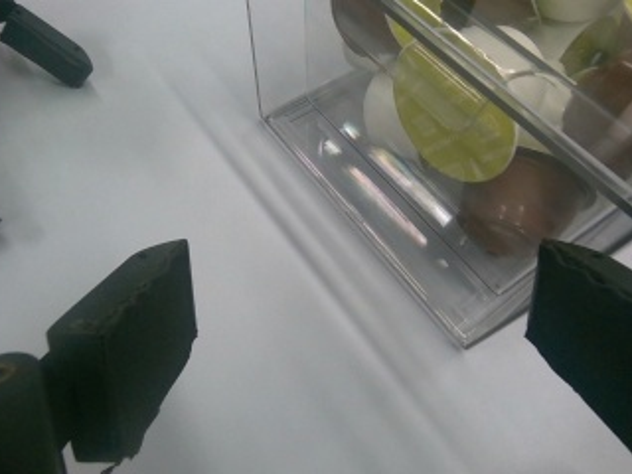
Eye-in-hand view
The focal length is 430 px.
<question>what is distance of the surface at (x=415, y=241) to the camera</question>
<answer>Roughly 20.0 cm</answer>
<question>What is the direct line distance between the surface at (x=247, y=210) and the surface at (x=490, y=236)?</question>
<answer>Roughly 11.0 cm</answer>
<question>Assess if the surface at (x=247, y=210) is at a larger distance from the camera than the surface at (x=348, y=429).</question>
<answer>Yes</answer>
<question>closest to cam between the surface at (x=162, y=166) and the surface at (x=490, y=236)?</question>
<answer>The surface at (x=490, y=236)</answer>
